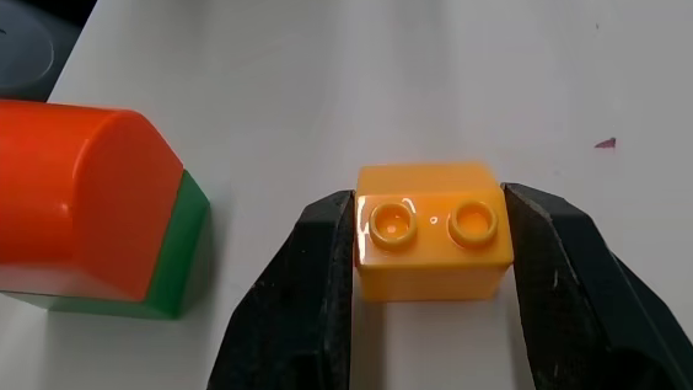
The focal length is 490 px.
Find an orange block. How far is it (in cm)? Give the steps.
Pixel: (431, 241)
Edge pixels: (356, 233), (508, 231)
Span in pixels = √((508 − 356)² + (233 − 231)²) = 152 px
Physical span ≈ 2.9 cm
Distance from the camera = focal length × physical span ÷ span in pixels = 490 × 2.9 ÷ 152 = 9.3 cm
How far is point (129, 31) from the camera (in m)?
0.158
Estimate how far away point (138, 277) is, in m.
0.094
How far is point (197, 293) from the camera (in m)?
0.116
